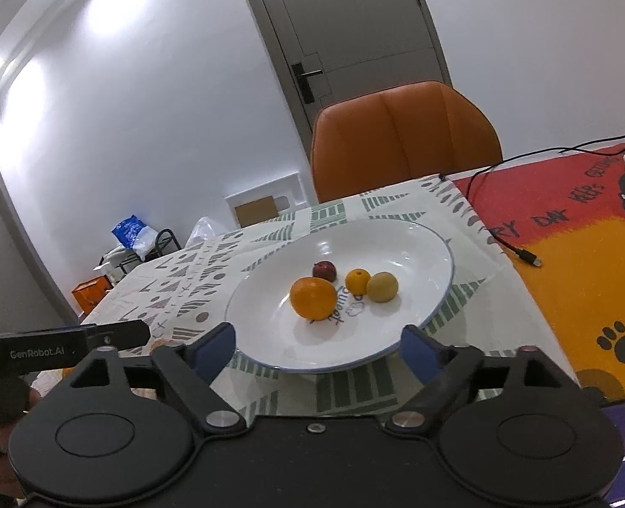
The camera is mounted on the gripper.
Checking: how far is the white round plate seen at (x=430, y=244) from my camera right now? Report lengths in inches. About 10.9 in
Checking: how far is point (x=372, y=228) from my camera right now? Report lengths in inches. About 13.3 in
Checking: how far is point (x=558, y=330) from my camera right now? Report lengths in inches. About 7.2 in
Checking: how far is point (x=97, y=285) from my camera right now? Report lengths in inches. About 82.2 in
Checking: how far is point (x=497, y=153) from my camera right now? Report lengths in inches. About 25.7 in
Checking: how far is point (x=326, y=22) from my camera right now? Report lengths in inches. About 52.7 in
